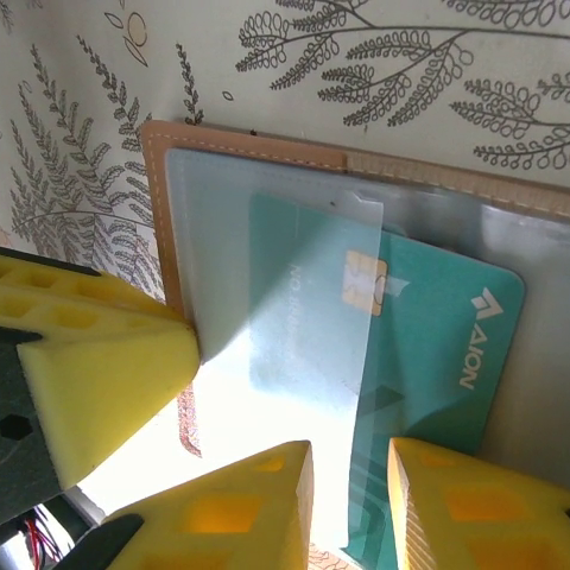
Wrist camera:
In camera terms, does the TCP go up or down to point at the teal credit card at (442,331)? up
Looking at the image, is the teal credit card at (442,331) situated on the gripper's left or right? right
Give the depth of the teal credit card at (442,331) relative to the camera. 8.1 cm
